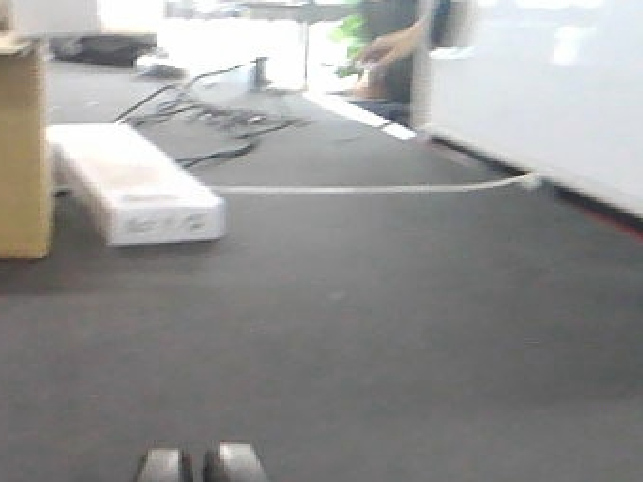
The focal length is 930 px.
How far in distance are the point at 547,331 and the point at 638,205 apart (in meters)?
0.481

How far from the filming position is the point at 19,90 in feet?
3.103

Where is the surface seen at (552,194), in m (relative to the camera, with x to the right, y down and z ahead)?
(0.347, -0.069, 1.496)

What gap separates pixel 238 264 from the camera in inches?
41.45

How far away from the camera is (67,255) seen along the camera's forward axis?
103.5cm

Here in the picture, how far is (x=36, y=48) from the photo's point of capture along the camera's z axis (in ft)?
3.037

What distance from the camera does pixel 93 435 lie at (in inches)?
25.18

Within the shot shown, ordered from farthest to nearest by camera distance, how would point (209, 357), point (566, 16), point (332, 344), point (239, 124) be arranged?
1. point (239, 124)
2. point (566, 16)
3. point (332, 344)
4. point (209, 357)

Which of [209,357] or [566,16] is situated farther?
[566,16]

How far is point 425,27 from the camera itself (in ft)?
6.275

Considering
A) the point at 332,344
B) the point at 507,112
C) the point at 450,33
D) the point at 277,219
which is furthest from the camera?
the point at 450,33

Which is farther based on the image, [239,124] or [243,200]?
[239,124]

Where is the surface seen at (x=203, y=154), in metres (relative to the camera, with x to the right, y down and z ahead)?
(-0.208, -0.154, 1.654)

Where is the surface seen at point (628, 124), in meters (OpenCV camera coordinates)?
(0.410, -0.156, 1.350)

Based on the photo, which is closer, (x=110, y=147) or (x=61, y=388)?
(x=61, y=388)

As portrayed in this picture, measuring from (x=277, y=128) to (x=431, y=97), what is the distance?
0.311m

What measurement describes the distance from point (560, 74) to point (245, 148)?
21.39 inches

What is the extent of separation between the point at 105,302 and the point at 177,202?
252 millimetres

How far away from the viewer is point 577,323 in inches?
37.20

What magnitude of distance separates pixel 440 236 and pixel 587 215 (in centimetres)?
26.4

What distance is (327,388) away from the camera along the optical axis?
0.751m

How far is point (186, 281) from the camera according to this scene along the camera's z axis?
3.213ft

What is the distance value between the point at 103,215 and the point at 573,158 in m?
0.731
